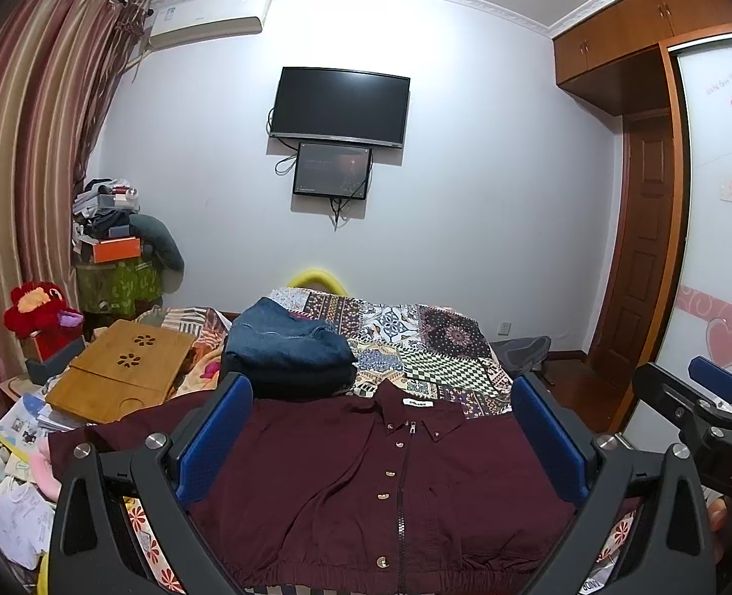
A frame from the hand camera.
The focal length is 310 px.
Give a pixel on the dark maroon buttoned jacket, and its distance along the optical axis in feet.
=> 380,486, 1.1ft
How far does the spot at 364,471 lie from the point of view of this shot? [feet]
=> 1.3ft
